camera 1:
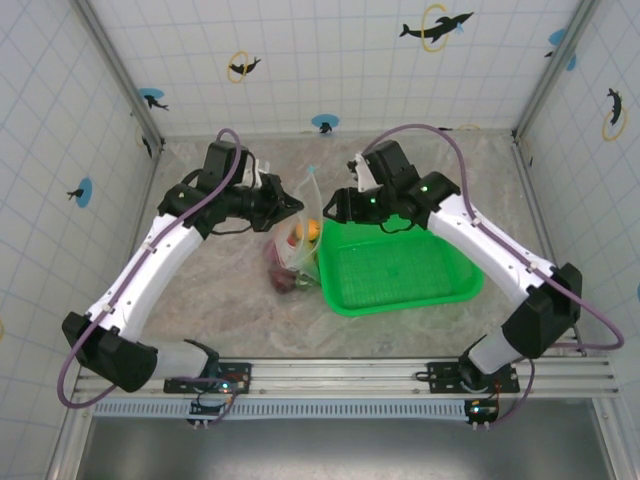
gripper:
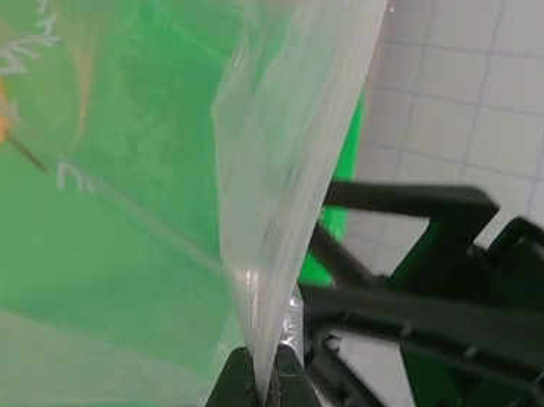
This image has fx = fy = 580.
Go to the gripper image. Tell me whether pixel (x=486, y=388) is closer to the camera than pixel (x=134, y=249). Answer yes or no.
Yes.

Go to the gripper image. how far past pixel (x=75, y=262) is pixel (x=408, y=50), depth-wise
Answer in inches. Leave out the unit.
18.4

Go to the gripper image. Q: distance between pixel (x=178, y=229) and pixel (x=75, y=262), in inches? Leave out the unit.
2.5

